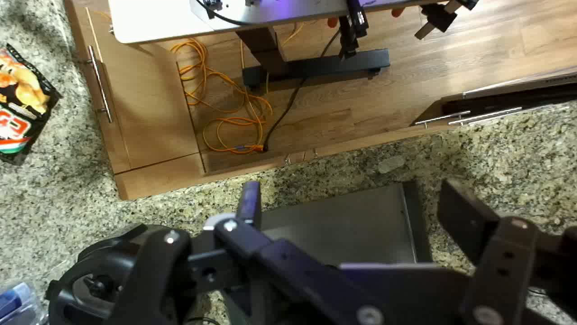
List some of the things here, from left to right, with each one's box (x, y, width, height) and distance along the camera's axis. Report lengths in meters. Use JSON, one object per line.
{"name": "black snack bag", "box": [0, 44, 61, 121], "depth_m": 0.757}
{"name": "clear plastic package", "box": [0, 282, 48, 43], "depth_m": 0.787}
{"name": "open drawer", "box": [64, 0, 386, 200], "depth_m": 1.090}
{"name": "wooden cabinet", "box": [74, 7, 124, 166], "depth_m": 1.136}
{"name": "orange extension cord", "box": [171, 38, 102, 116], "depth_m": 1.592}

